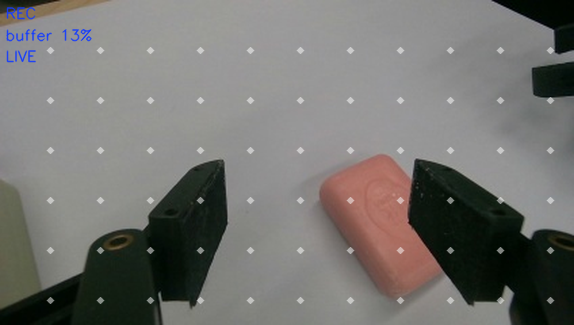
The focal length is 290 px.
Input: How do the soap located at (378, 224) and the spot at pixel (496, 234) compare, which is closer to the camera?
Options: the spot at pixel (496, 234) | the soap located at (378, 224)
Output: the spot at pixel (496, 234)
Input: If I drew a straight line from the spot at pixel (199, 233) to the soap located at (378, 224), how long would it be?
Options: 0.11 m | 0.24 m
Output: 0.11 m
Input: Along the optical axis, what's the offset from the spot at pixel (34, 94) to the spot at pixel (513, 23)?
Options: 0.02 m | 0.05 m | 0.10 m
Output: 0.10 m
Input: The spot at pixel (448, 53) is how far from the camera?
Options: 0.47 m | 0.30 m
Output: 0.30 m
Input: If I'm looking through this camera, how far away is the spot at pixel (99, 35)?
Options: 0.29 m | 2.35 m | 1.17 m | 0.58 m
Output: 0.29 m
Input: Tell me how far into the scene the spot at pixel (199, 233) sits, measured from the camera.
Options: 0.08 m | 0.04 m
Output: 0.08 m
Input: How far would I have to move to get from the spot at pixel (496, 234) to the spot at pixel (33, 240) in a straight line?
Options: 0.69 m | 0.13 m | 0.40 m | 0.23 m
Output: 0.23 m
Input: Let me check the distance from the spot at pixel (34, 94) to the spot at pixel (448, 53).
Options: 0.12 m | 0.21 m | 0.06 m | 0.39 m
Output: 0.39 m
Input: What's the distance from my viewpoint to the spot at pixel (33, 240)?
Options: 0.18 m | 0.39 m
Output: 0.18 m
